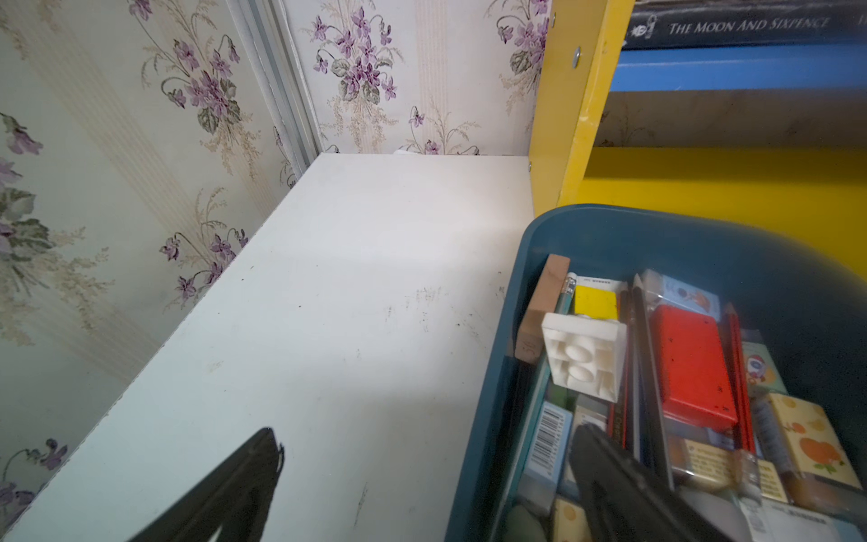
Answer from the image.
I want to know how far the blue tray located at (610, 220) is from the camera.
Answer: 8.0 inches
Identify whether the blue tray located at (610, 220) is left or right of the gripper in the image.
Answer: right
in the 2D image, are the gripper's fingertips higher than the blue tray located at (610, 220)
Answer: no
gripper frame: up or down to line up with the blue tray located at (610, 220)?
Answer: up
